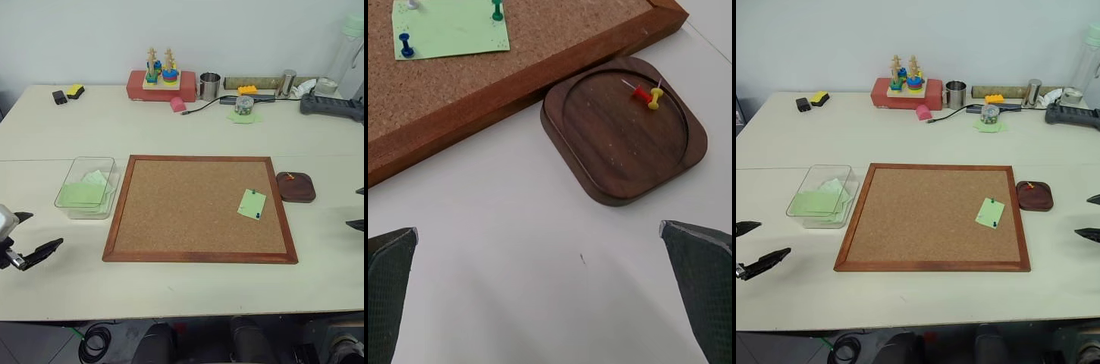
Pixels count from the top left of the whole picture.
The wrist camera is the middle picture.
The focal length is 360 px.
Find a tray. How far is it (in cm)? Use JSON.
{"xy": [625, 145], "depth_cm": 21.7}
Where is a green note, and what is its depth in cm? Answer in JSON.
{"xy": [452, 27], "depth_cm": 23.6}
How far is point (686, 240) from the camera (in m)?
0.091
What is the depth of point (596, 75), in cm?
23.6
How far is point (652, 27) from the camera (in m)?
0.250
